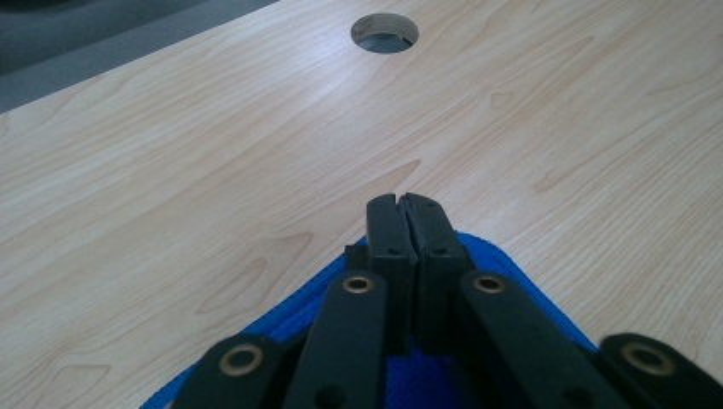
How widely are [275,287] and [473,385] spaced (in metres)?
0.116

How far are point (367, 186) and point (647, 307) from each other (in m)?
0.139

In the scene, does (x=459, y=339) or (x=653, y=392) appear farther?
(x=459, y=339)

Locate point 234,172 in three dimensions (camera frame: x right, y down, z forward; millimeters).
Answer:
(-70, -17, 202)

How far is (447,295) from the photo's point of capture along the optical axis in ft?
0.263

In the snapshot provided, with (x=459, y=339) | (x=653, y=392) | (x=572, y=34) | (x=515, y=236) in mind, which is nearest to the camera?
(x=653, y=392)

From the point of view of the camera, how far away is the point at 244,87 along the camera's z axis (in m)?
0.238

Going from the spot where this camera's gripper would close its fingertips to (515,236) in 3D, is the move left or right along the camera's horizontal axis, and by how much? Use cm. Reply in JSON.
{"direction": "right", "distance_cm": 6.6}

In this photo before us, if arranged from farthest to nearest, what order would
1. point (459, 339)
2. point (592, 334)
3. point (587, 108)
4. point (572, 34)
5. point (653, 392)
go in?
point (572, 34)
point (587, 108)
point (592, 334)
point (459, 339)
point (653, 392)

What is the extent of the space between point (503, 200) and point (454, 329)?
0.428 ft

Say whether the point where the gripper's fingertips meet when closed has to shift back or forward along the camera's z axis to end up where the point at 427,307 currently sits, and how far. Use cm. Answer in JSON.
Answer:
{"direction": "back", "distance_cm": 3.3}

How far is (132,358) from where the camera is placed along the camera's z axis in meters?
0.152

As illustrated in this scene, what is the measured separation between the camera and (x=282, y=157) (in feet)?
0.680

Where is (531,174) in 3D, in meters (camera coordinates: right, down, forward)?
(0.092, -0.016, 0.200)

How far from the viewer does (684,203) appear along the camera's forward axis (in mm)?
190

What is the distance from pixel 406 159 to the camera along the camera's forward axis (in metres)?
0.206

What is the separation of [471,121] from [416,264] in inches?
6.27

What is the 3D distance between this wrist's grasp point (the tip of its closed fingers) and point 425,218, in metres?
0.019

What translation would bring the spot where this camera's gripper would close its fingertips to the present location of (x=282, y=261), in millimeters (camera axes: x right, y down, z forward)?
(-47, 19, 61)

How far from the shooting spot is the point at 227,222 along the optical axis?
0.609 feet

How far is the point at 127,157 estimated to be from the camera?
0.208 m

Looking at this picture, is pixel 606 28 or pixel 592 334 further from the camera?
pixel 606 28

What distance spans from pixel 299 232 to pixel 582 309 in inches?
5.25

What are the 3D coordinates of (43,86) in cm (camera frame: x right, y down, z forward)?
(-95.1, -35.4, 109.6)

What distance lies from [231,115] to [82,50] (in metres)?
1.335

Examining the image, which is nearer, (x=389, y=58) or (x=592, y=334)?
(x=592, y=334)

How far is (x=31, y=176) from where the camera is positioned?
201mm
